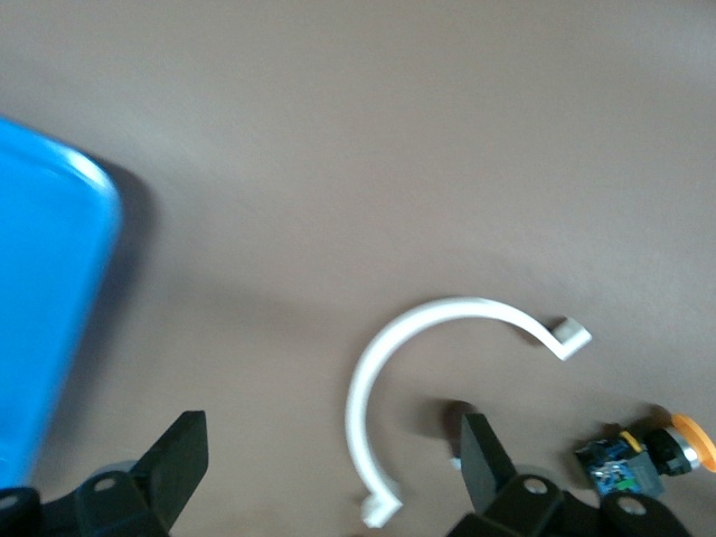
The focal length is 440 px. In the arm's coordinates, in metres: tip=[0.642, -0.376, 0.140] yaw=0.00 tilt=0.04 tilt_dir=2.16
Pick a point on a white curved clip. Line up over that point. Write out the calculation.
White curved clip: at (369, 379)
Spot straight below the gripper: (351, 350)
Gap right in the image ≈ 0.012 m
Gap up in the image ≈ -0.014 m
Image right, in the arm's axes = (cos(yaw), sin(yaw)) = (cos(0.00), sin(0.00)) = (1.000, 0.000)
Image up, in the arm's axes = (-sin(yaw), cos(yaw)) = (0.000, 1.000)
Move = gap right × image right + gap up × image up = 0.012 × (1.000, 0.000) + (-0.014) × (0.000, 1.000) = (0.012, -0.014) m
Target = tip + move = (0.642, -0.376) + (0.012, -0.014) = (0.654, -0.390) m
Length of the move = √(0.012² + (-0.014)²) = 0.018 m
Already lined up (within 0.02 m)? 0.018 < 0.02, so yes
